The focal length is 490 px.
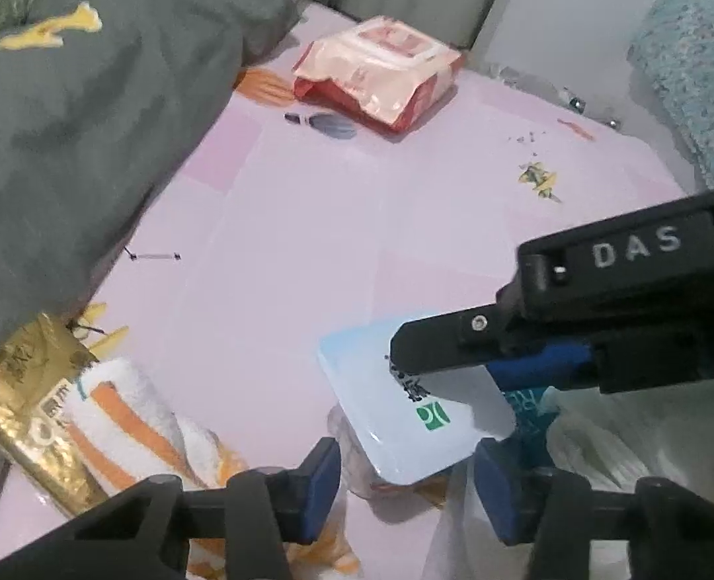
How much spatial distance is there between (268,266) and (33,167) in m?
0.147

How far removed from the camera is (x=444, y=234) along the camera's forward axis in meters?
0.348

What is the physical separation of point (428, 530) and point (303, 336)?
0.382 feet

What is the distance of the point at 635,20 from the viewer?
160.6 centimetres

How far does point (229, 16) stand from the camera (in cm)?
37.5

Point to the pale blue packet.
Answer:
[404, 405]

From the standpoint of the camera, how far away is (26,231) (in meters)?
0.199

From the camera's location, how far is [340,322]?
0.270 metres

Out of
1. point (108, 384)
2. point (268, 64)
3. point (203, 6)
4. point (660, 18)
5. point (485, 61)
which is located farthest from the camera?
point (485, 61)

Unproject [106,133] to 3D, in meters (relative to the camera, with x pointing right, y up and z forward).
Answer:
(-0.151, 0.095, 0.258)

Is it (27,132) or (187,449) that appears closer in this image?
(187,449)

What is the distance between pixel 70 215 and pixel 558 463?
263mm

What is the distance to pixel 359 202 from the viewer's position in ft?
1.132

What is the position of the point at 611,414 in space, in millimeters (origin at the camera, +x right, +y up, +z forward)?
(112, -54, 193)

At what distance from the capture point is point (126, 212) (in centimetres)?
25.4

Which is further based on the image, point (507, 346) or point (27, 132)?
point (27, 132)

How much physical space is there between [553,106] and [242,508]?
69.0cm

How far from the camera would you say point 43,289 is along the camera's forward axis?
0.653 feet
